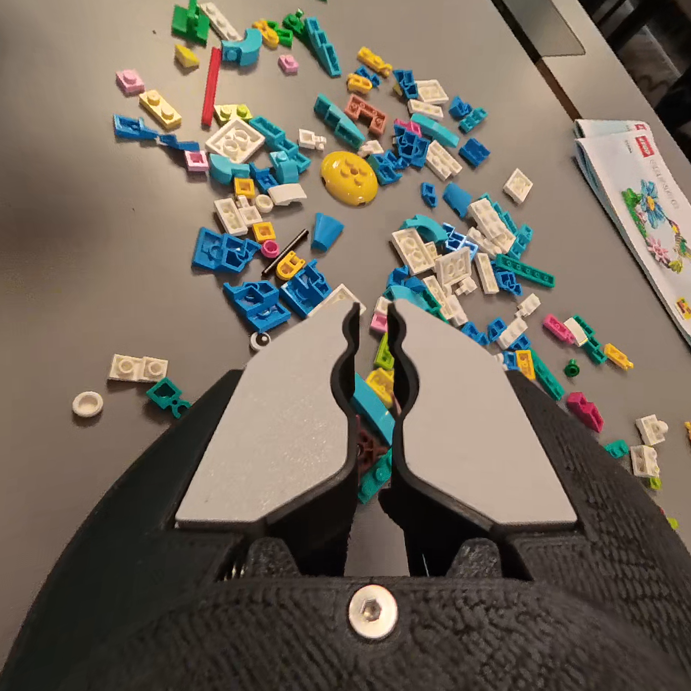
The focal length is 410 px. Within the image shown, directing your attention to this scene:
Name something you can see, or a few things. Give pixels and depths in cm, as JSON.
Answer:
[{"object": "instruction booklet", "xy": [655, 232], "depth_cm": 31.6}]

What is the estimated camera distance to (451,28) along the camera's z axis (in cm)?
29.9

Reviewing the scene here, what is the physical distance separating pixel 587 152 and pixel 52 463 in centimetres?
37.5

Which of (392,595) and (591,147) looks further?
(591,147)

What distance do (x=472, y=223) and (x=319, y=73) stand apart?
0.122m

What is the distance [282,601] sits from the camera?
52mm

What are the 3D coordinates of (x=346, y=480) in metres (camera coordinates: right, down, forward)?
(0.001, 0.023, 0.071)

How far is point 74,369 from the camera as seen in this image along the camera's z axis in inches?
5.53

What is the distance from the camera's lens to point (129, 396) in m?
0.144

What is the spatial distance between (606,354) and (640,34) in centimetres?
377.8

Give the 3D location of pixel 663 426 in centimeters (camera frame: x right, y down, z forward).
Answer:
(19.4, 4.9, 23.5)

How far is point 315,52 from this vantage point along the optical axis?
0.759ft

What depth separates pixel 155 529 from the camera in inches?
2.57

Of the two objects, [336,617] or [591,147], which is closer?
[336,617]

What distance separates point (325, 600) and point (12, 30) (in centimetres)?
23.4

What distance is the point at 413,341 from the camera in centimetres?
10.1

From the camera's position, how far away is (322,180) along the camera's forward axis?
0.204 meters
